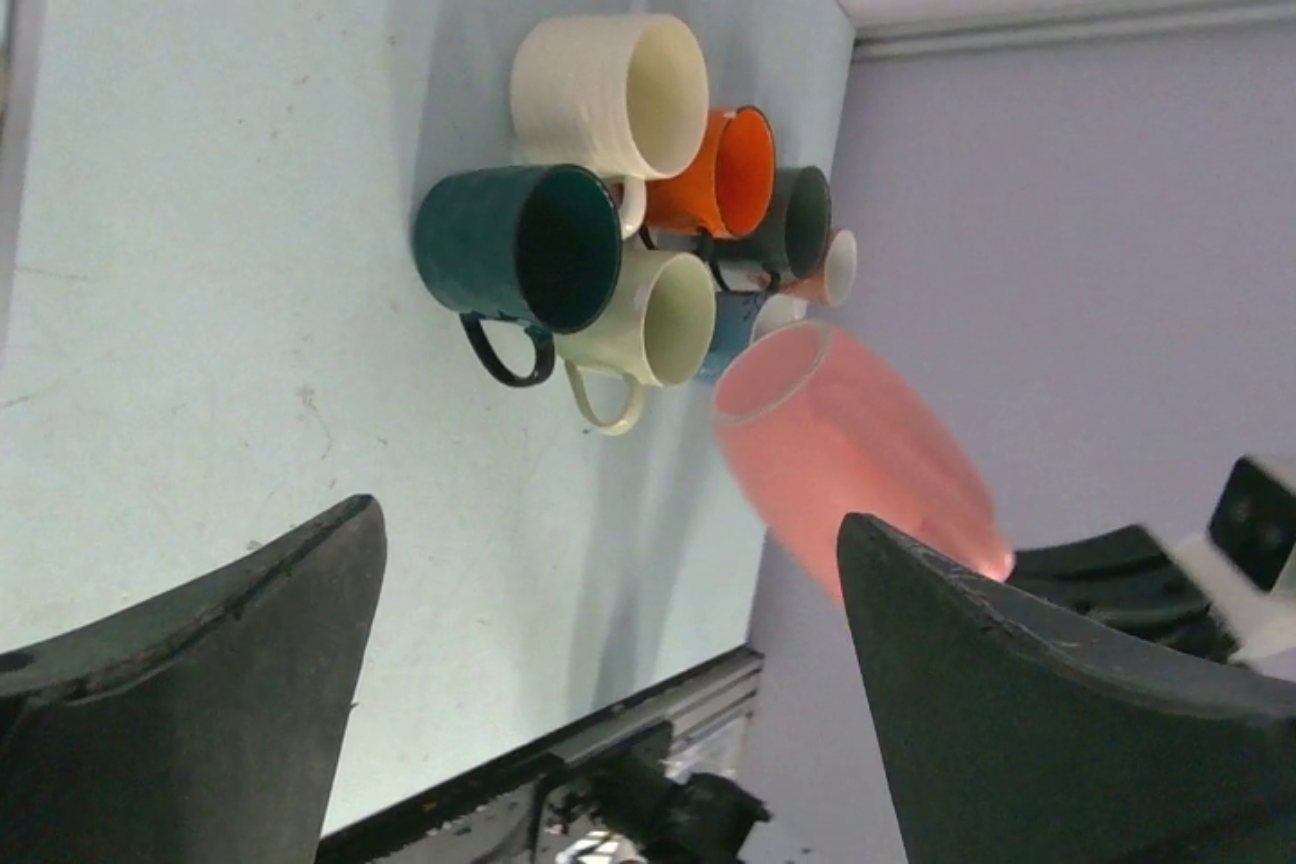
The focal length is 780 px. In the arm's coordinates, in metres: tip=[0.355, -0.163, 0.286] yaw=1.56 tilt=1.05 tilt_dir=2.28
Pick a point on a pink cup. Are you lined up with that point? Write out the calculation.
Pink cup: at (841, 449)
Going straight down, the gripper lands at: (76, 372)
Offset right in the image: about 0.144 m
Offset up in the image: about -0.021 m
Image right, in the arm's axes = (cos(yaw), sin(yaw)) = (cos(1.56), sin(1.56)) = (0.011, 1.000)
Image up, in the arm's axes = (-sin(yaw), cos(yaw)) = (-1.000, 0.011)
Move = offset right * image right + offset up * image up = 0.144 * (0.011, 1.000) + (-0.021) * (-1.000, 0.011) = (0.023, 0.144) m
Target = tip + move = (0.355, -0.163) + (0.023, 0.144) = (0.378, -0.019) m
Length of the move = sqrt(0.023^2 + 0.144^2) = 0.146 m
Lined up (within 0.02 m)? 0.146 >= 0.02, so no
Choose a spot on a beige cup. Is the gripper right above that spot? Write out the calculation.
Beige cup: at (618, 346)
Going straight down, the gripper lands at: (76, 372)
Offset right in the image: about 0.274 m
Offset up in the image: about -0.019 m, ignoring height (the point only appears above the landing spot because of the viewpoint)
Image right, in the arm's axes = (cos(yaw), sin(yaw)) = (cos(1.56), sin(1.56)) = (0.011, 1.000)
Image up, in the arm's axes = (-sin(yaw), cos(yaw)) = (-1.000, 0.011)
Move = offset right * image right + offset up * image up = 0.274 * (0.011, 1.000) + (-0.019) * (-1.000, 0.011) = (0.022, 0.274) m
Target = tip + move = (0.355, -0.163) + (0.022, 0.274) = (0.377, 0.111) m
Length of the move = sqrt(0.022^2 + 0.274^2) = 0.275 m
Lined up (within 0.02 m)? 0.275 >= 0.02, so no
